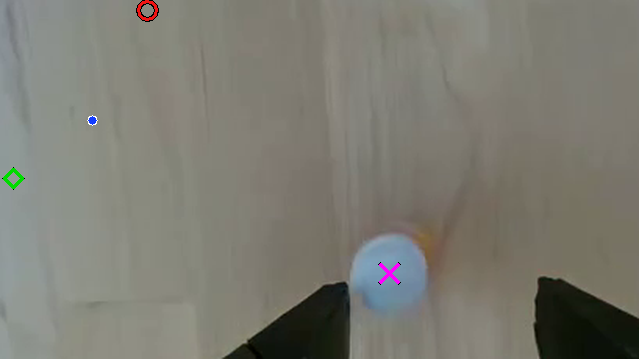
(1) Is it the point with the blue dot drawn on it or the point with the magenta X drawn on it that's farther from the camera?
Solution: The point with the blue dot drawn on it.
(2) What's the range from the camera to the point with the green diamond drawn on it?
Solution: 17.7cm.
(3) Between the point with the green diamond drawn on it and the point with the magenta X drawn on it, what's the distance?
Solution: 13.3cm.
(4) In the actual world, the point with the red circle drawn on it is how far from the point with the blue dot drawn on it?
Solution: 3.8cm.
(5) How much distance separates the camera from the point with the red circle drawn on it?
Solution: 16.2cm.
